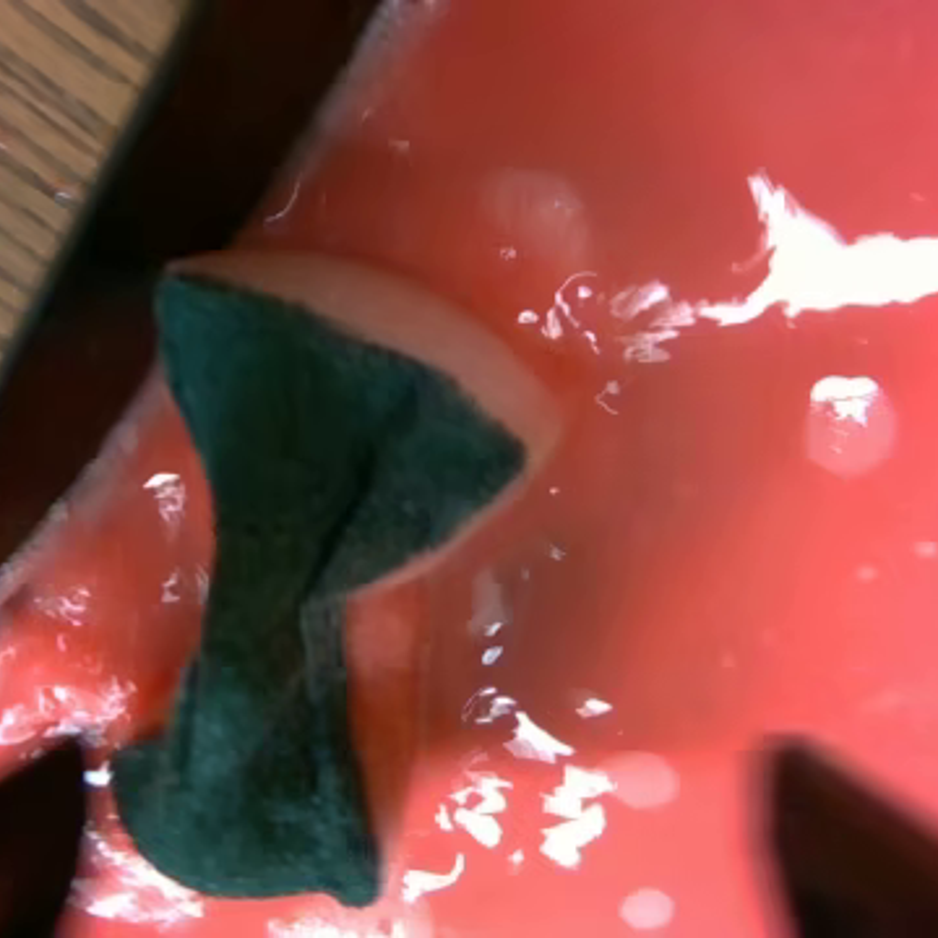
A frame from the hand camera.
Please give the horizontal and the vertical move that line up the jaws with the sponge at column 306, row 564. I need it in m.
Answer: left 0.016m / up 0.013m
Is the sponge at column 306, row 564 beyond where the jaws end up after a 0.01m advance along their pointing direction? Answer yes or no.
Answer: yes
